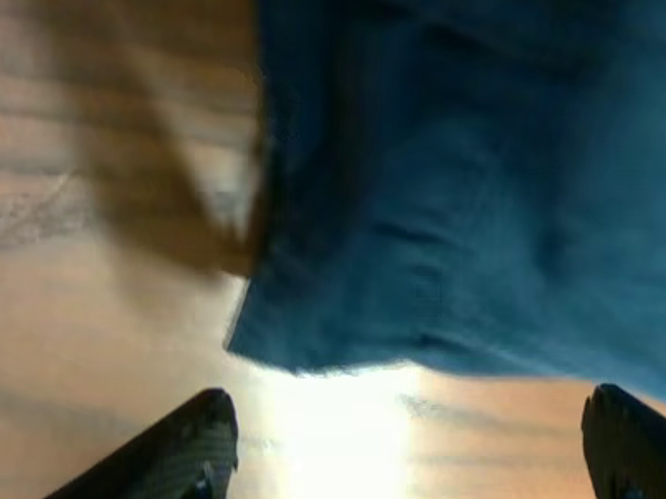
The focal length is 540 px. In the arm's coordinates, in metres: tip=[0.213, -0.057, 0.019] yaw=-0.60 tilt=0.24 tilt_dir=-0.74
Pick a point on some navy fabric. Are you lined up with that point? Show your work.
Navy fabric: pixel (602, 114)
Spot straight below the gripper: (378, 321)
Offset right in the picture ≈ 0.048 m
Offset up in the picture ≈ 0.044 m
Picture right, in the arm's axes = (cos(yaw), sin(yaw)) = (cos(-0.60), sin(-0.60)) = (0.825, -0.565)
Picture up, in the arm's axes = (-sin(yaw), cos(yaw)) = (0.565, 0.825)
Move = offset right × picture right + offset up × picture up = 0.048 × (0.825, -0.565) + 0.044 × (0.565, 0.825) = (0.064, 0.009) m
Target = tip + move = (0.213, -0.057) + (0.064, 0.009) = (0.277, -0.048) m
Length of the move = √(0.064² + 0.009²) = 0.065 m
Lined up (within 0.02 m)? 0.065 ≥ 0.02, so no
